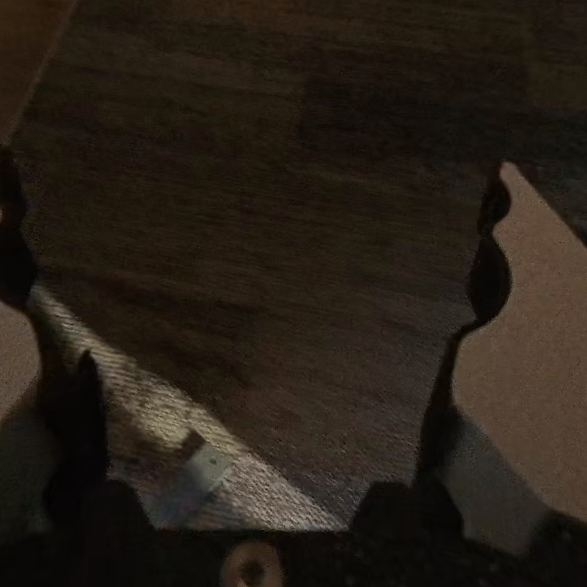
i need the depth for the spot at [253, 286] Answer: around 93.4 centimetres
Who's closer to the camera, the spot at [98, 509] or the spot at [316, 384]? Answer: the spot at [98, 509]
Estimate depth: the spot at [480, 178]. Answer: around 102.9 centimetres
